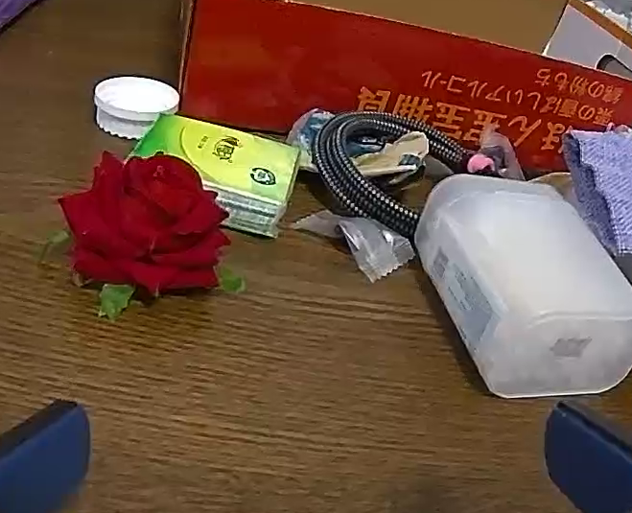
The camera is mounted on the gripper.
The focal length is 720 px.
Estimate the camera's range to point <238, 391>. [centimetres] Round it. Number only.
22
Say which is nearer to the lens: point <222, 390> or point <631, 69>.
point <222, 390>
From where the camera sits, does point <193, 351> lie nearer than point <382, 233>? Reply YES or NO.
YES
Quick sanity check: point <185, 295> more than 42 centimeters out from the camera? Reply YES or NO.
NO
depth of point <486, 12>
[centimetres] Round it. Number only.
57
